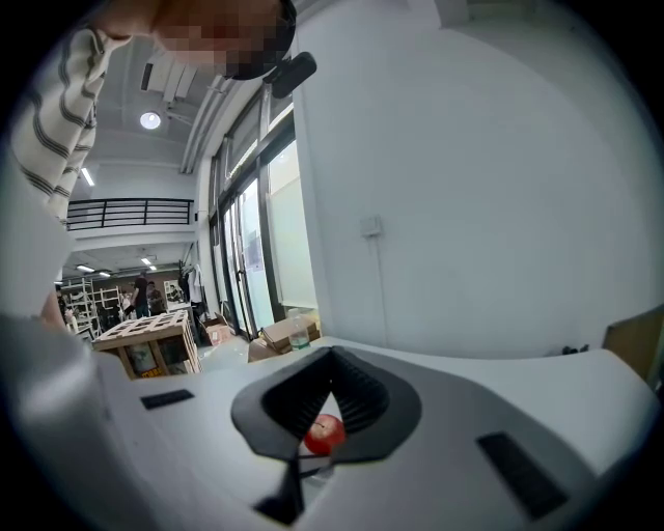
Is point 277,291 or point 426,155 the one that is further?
point 277,291

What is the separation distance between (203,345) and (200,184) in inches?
139.11

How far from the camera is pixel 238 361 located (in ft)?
5.93

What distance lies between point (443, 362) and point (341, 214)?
723mm

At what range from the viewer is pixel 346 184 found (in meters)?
0.69

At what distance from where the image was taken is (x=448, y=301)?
0.49m

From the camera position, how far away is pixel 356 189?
2.193ft

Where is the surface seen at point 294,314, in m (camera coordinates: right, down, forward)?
(-0.134, 0.162, 0.515)

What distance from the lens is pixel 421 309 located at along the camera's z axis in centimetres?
55.3

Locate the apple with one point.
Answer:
[324,435]

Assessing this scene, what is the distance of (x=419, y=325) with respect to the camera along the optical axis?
559 millimetres

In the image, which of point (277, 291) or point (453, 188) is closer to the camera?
point (453, 188)

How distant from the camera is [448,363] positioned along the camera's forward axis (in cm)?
38.5

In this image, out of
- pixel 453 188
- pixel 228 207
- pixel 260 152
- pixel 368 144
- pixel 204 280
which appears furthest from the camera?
pixel 204 280

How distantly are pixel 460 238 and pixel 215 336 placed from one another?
130.44 inches

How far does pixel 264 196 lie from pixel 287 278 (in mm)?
967

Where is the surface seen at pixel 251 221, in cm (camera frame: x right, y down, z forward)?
(-105.1, -59.2, 184.2)

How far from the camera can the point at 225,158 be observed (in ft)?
7.95
